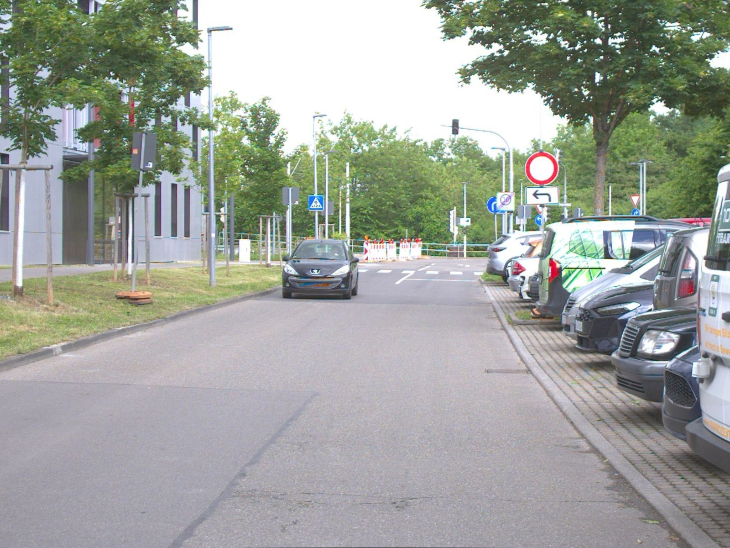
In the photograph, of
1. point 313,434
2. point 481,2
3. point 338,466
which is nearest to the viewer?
point 338,466

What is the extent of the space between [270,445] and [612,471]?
254 cm

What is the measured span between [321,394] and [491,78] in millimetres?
14471

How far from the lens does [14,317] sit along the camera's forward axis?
20.7 m

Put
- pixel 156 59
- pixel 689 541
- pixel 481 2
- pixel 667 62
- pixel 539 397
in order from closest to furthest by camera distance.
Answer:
pixel 689 541, pixel 539 397, pixel 156 59, pixel 481 2, pixel 667 62

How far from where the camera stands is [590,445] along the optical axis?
1203cm

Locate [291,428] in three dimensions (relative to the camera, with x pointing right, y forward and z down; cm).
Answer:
(-59, 1259, 124)

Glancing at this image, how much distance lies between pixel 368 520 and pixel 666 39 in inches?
765

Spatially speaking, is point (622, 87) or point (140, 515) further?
point (622, 87)

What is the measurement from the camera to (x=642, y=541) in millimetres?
8281

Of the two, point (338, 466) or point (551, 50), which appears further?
point (551, 50)

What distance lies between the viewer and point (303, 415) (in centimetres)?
1362

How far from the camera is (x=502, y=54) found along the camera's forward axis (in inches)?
1114

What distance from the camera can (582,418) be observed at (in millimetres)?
13697

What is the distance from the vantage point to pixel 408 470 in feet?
34.8

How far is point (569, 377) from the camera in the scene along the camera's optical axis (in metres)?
17.7

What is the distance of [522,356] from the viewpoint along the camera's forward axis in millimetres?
21129

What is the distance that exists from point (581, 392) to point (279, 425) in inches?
169

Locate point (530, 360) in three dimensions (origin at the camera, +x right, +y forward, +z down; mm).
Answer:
(2140, 20212, 1115)

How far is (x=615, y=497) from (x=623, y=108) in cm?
1967

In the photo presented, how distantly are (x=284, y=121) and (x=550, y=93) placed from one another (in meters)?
30.6

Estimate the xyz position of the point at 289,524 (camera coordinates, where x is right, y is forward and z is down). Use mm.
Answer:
(-410, 8504, 1351)

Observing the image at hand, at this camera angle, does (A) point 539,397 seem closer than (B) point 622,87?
Yes
